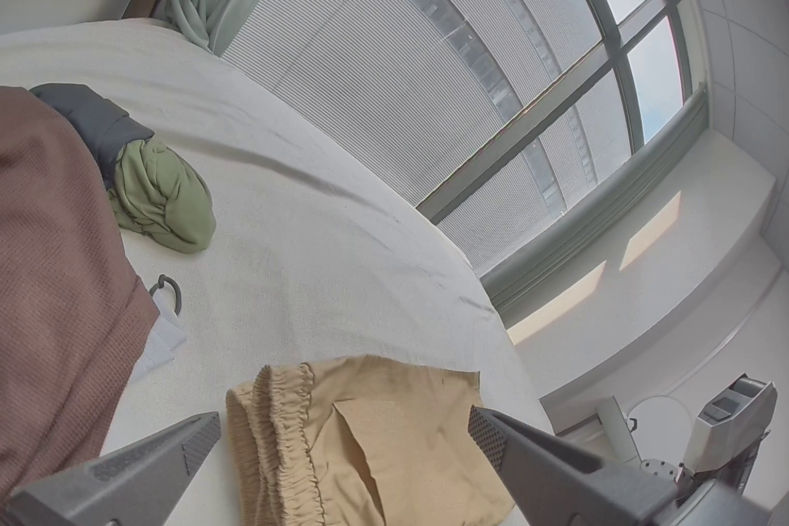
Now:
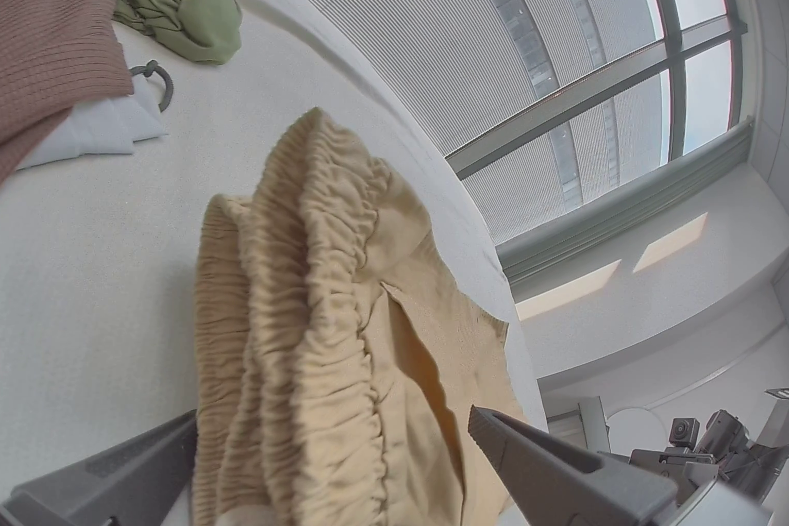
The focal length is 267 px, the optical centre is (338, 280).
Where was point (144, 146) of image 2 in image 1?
[177, 349]
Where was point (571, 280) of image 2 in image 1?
[561, 292]
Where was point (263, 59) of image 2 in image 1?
[235, 218]
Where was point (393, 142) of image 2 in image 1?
[355, 236]
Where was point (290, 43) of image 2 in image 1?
[255, 177]
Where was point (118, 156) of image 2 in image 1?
[166, 363]
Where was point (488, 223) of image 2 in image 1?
[470, 257]
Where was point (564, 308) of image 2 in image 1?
[560, 320]
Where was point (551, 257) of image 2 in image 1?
[537, 275]
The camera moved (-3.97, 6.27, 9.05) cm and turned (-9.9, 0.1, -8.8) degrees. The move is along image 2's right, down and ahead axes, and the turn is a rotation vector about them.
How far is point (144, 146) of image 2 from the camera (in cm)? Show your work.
Match in image 1: (177, 349)
Lens distortion: too large to triangulate
Estimated depth ≈ 9.7 cm
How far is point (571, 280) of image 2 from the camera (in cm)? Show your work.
Match in image 1: (561, 292)
Lens distortion: too large to triangulate
Estimated depth ≈ 157.2 cm
